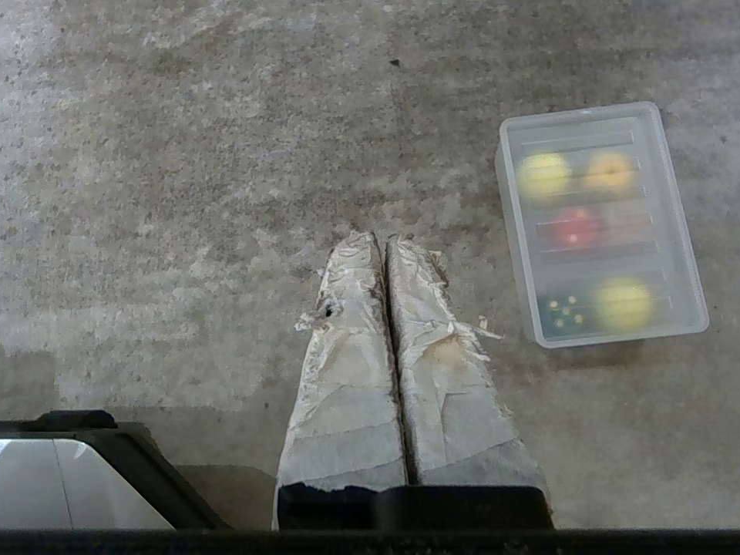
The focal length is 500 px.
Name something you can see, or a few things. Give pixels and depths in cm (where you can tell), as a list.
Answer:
- yellow die (608, 171): 61.6 cm
- dark green die (560, 312): 58.8 cm
- clear box (512, 240)
- red die (574, 228): 60.7 cm

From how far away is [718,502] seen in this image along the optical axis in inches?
23.71

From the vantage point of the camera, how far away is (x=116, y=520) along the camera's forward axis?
35.6 cm

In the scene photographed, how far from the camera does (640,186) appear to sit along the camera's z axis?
609 millimetres

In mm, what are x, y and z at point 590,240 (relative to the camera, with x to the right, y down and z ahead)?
(258, -43, 604)

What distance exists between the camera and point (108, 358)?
2.066 feet

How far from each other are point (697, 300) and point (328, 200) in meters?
0.448

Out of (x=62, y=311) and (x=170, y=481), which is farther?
(x=62, y=311)

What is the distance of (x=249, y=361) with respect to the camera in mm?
629

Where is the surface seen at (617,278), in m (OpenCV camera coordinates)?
(0.285, 0.002, 0.594)

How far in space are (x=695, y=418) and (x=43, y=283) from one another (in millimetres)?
850

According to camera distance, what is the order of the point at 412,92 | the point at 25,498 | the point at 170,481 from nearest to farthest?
the point at 25,498 → the point at 170,481 → the point at 412,92

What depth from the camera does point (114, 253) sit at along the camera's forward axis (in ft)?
2.158

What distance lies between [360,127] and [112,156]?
35.4 centimetres

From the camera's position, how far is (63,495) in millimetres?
357

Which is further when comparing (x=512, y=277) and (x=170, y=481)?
(x=512, y=277)

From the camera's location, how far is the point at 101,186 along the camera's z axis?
0.677 m

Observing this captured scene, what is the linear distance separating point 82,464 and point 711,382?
0.686 meters
